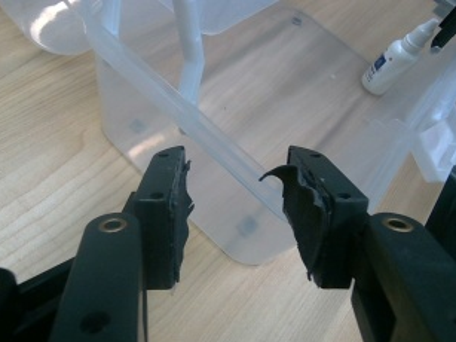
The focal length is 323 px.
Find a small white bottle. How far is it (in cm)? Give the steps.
Pixel: (392, 60)
Opposite edges: (390, 44), (412, 65)
Apparent span = sqrt((412 - 390)^2 + (65 - 44)^2) = 30 px
Physical span ≈ 2.9 cm
Distance from the camera = focal length * physical span / apparent span = 323 * 2.9 / 30 = 31.2 cm
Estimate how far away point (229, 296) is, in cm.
21.7
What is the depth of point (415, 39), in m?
0.301
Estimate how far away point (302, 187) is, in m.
0.093
